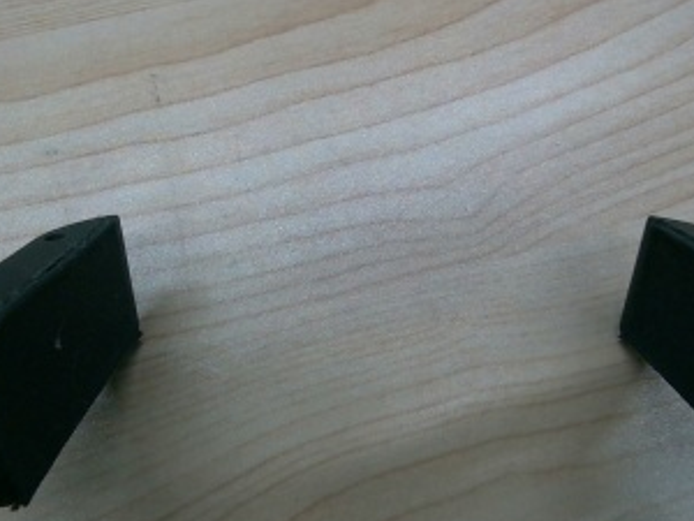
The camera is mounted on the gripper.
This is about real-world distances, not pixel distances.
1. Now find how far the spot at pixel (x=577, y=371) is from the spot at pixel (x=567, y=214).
approximately 3.5 centimeters
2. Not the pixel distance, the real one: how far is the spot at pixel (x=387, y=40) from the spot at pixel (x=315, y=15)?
approximately 2.0 centimeters
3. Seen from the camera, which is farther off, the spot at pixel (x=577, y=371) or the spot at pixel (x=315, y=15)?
the spot at pixel (x=315, y=15)
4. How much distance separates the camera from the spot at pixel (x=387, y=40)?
approximately 12.9 centimeters
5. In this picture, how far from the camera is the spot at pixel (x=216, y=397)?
approximately 10.0 centimeters
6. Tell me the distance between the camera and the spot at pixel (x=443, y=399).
approximately 10.1 centimeters
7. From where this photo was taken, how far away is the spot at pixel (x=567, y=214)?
approximately 11.3 centimeters
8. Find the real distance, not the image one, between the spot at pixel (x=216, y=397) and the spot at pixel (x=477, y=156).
approximately 7.9 centimeters
